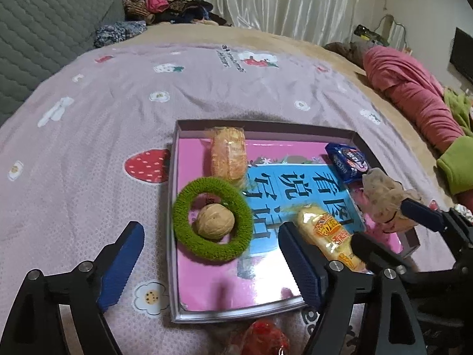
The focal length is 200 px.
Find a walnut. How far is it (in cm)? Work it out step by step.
Pixel: (215, 222)
Edge pixels: (205, 238), (224, 205)
Apparent span = sqrt((224 - 205)**2 + (238 - 205)**2) = 38 px
True span ~ 3.4 cm
Depth = focal length * true span / apparent span = 200 * 3.4 / 38 = 17.9 cm
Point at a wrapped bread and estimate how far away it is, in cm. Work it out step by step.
Pixel: (228, 154)
Edge pixels: (210, 158), (246, 156)
Apparent span = sqrt((246 - 210)**2 + (158 - 156)**2) = 36 px
True span ~ 4.1 cm
Depth = focal length * true span / apparent span = 200 * 4.1 / 36 = 22.8 cm
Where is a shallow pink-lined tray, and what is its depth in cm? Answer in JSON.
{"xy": [263, 128], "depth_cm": 28.1}
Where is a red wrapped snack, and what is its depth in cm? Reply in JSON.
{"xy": [263, 339], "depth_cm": 9.7}
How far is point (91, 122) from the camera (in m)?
0.281
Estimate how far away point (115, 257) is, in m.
0.080
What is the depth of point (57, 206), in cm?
18.0
